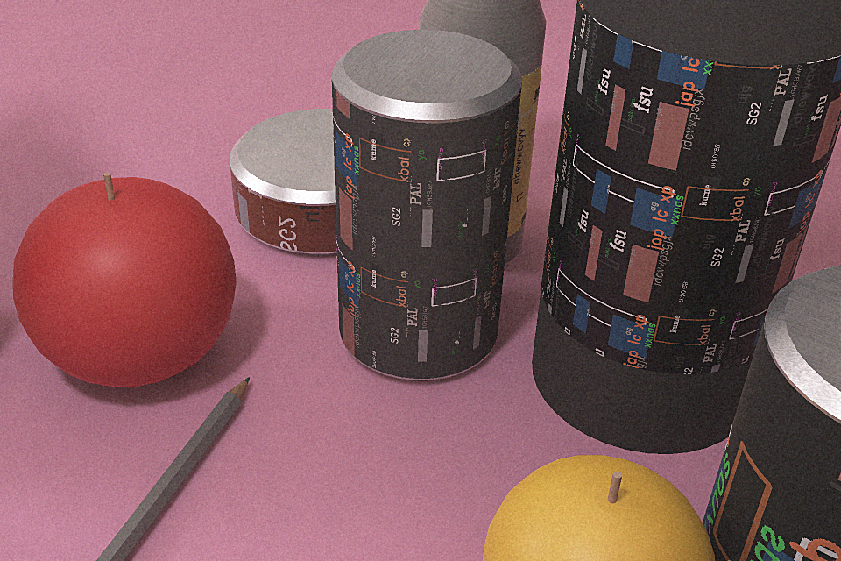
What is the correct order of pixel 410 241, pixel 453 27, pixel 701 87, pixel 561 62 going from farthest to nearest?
pixel 561 62
pixel 453 27
pixel 410 241
pixel 701 87

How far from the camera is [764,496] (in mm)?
267

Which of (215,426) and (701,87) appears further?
(215,426)

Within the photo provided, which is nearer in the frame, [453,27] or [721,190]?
[721,190]

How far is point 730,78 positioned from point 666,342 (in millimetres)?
97

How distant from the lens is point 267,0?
70.0 centimetres

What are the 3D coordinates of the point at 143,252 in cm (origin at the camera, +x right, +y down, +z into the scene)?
(-9.6, -1.0, 34.7)

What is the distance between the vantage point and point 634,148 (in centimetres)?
30.2

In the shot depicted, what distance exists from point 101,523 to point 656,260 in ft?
0.668

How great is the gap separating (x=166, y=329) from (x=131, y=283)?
2.1 centimetres

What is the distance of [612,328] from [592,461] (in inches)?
2.63

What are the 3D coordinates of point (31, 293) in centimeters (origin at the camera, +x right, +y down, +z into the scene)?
(-13.6, 0.4, 35.0)

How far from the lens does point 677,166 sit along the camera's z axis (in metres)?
0.298

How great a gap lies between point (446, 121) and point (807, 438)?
0.482 feet

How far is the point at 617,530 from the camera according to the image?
266 millimetres

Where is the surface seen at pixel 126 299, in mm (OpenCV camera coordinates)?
(-101, 6, 344)

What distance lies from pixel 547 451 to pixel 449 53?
5.84 inches

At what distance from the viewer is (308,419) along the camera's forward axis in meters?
0.379

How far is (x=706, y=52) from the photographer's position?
0.905 feet

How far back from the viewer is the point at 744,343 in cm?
34.4

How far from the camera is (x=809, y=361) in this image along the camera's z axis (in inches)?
9.70

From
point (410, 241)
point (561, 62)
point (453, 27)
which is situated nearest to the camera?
point (410, 241)

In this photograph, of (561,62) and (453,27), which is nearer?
(453,27)
